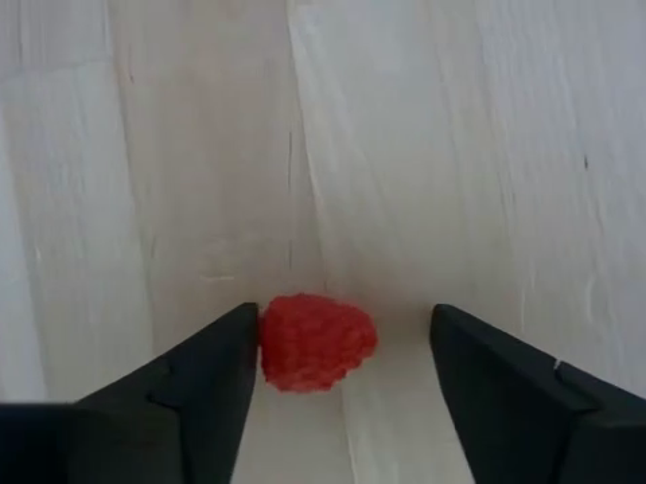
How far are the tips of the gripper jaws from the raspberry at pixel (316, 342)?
0.6 in
